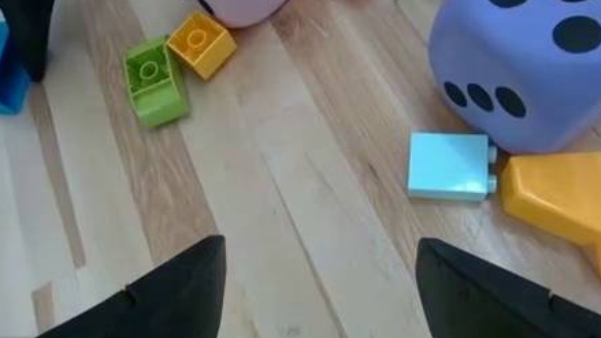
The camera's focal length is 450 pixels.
**Would the yellow block located at column 594, row 197 have to move leftward in the picture to reach its centre?
[a] no
[b] yes**
b

**Working leftmost-first in the camera view, which should be grasped before the other, the small light-blue block located at column 449, row 166 or the yellow block located at column 594, row 197?
[a] the yellow block
[b] the small light-blue block**
b

**Should a gripper that must stay clear of the small light-blue block located at column 449, row 166 avoid moving left from the purple die located at column 561, row 32, as seen by the camera?
[a] yes
[b] no**
a

**Does moving the purple die located at column 561, row 32 to the image centre require decreasing its x-coordinate?
[a] no
[b] yes**
b

